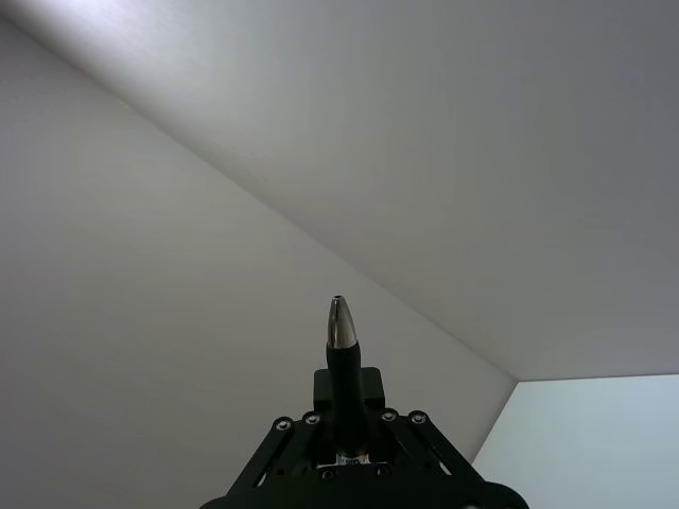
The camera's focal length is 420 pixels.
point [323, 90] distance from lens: 0.455 m
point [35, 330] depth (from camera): 0.799 m
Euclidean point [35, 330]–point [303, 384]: 0.529 m
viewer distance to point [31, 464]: 0.726 m
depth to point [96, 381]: 0.780 m
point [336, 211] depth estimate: 0.713 m
